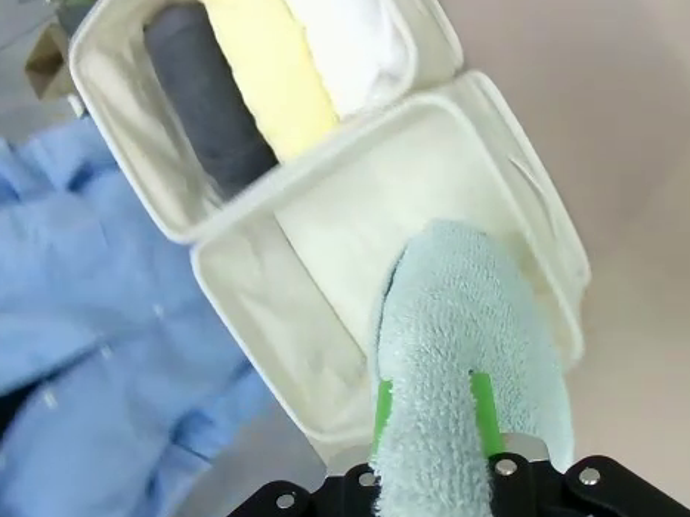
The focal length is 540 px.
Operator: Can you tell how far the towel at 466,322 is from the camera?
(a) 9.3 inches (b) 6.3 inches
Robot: (b)
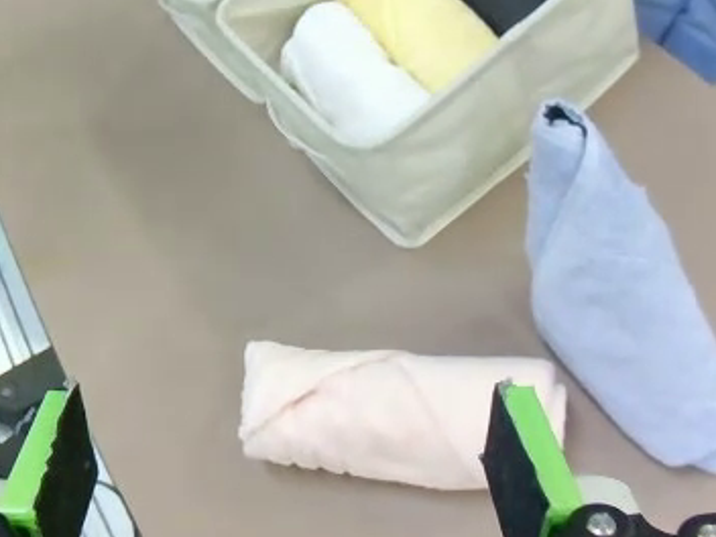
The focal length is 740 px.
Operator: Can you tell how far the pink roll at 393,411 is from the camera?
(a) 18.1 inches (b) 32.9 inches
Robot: (a)
